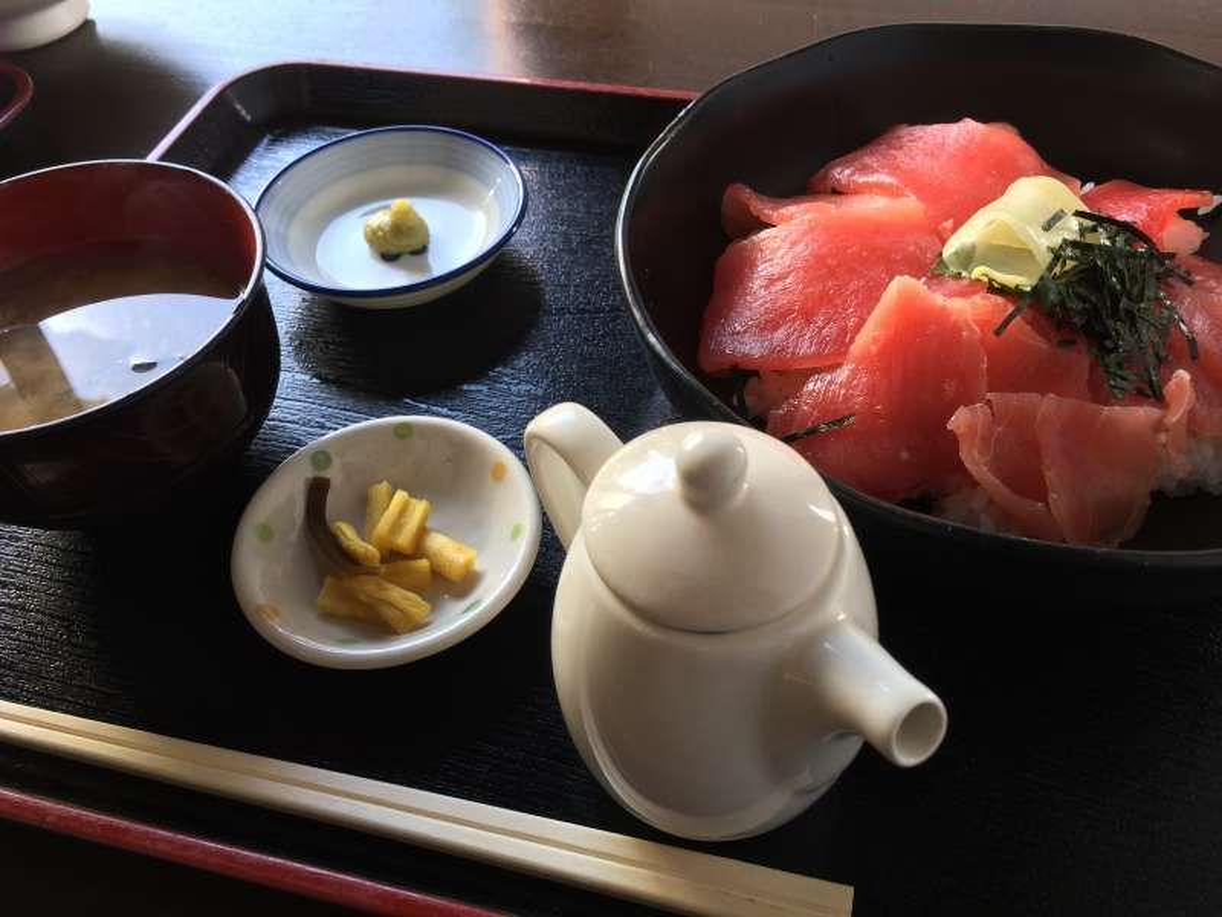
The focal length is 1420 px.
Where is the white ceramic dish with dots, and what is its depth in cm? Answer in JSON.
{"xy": [420, 469], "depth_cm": 45.3}
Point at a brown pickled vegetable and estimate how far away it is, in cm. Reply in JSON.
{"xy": [326, 537], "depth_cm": 43.2}
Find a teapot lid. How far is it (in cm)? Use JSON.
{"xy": [711, 526], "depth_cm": 31.5}
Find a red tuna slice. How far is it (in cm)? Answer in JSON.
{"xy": [938, 167], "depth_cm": 50.9}
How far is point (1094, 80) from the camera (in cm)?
52.6
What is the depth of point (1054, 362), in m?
0.44
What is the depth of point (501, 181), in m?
0.55
